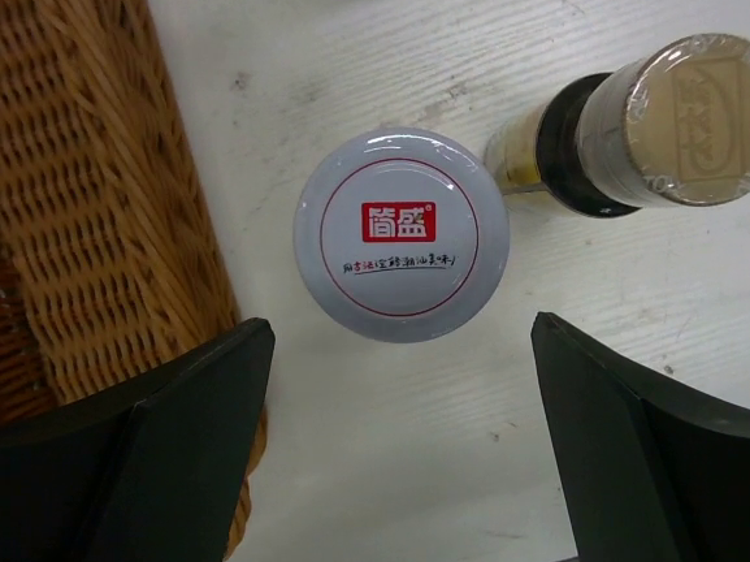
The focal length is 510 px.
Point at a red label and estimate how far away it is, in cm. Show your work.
Position in the image: (387, 223)
Opposite edges: (363, 222), (434, 222)
Span in the image = 434 − 363 = 71 px
Actual span ≈ 2.0 cm
Depth = focal length × actual span / span in the image = 510 × 2.0 / 71 = 14.4 cm
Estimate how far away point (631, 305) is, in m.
0.240
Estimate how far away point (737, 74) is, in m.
0.081
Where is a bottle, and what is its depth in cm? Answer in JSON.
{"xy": [689, 126], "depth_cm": 8.3}
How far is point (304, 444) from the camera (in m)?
0.254
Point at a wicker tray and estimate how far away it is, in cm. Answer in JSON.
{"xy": [108, 237], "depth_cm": 23.1}
